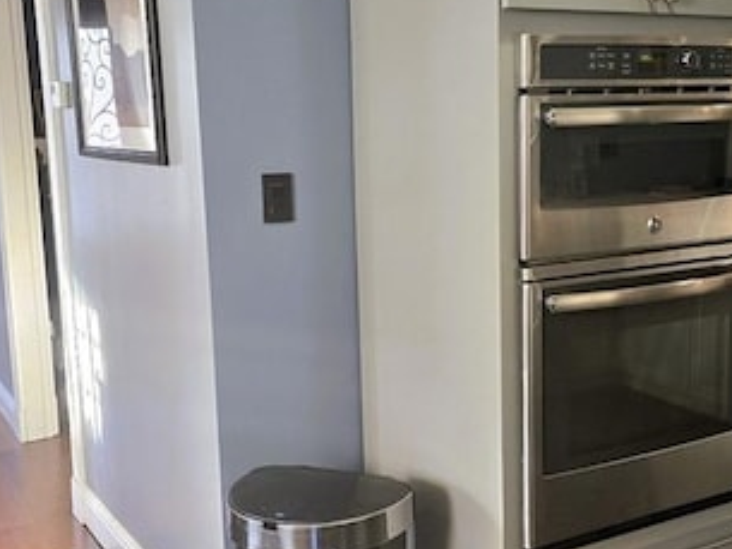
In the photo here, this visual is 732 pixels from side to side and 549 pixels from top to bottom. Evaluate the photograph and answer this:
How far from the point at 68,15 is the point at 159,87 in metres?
0.89

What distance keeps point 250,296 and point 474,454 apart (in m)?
0.63

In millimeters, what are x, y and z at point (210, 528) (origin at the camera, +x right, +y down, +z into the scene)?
(-368, 607, 2543)

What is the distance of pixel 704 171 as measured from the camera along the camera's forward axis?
2.19m

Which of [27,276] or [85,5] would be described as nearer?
[85,5]

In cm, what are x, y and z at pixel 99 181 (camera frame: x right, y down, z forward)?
(-76, -27, 310)

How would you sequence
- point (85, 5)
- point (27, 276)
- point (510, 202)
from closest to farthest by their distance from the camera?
1. point (510, 202)
2. point (85, 5)
3. point (27, 276)

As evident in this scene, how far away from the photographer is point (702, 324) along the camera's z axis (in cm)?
223

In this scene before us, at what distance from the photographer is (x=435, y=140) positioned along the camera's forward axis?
7.04 ft

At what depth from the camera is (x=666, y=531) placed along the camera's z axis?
2268 millimetres

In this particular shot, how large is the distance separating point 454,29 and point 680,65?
47 centimetres

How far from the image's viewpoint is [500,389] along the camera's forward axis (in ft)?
6.65

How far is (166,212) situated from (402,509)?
0.92 meters

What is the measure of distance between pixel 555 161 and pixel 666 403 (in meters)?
0.61

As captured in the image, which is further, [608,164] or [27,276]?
[27,276]

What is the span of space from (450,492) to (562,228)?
0.64 metres

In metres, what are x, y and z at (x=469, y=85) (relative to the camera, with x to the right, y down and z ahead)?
(0.20, -0.36, 2.01)

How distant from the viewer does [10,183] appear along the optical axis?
4.55m

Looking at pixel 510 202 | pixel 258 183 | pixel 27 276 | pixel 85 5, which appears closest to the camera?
pixel 510 202

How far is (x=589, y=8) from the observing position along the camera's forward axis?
197 cm

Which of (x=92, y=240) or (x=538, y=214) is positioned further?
(x=92, y=240)

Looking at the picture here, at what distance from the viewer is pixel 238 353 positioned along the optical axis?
240 centimetres

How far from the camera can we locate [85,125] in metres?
3.15
